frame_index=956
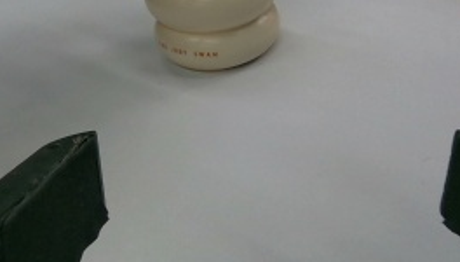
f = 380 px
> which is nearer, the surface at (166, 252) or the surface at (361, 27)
Should be the surface at (166, 252).
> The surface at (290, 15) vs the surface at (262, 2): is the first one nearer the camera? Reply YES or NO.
NO
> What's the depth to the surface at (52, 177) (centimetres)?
Around 7.5 centimeters.
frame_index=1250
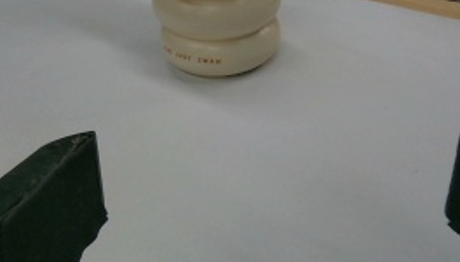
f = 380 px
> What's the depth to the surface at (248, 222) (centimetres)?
Estimated at 20.2 centimeters.
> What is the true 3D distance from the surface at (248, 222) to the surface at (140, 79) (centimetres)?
My estimate is 16.5 centimeters.
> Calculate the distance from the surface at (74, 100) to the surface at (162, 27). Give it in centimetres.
I get 9.0 centimeters.
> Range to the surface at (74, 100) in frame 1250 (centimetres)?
Approximately 29.6 centimeters.
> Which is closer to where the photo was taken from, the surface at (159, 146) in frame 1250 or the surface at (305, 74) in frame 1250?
Looks like the surface at (159, 146) in frame 1250.
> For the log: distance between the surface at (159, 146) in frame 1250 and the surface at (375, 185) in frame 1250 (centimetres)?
My estimate is 13.6 centimeters.
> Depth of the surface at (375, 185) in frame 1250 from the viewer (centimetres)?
About 21.4 centimeters from the camera.
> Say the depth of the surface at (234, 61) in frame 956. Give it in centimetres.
That's 28.6 centimeters.
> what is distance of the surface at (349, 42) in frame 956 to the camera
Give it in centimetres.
I'd estimate 30.5 centimeters.
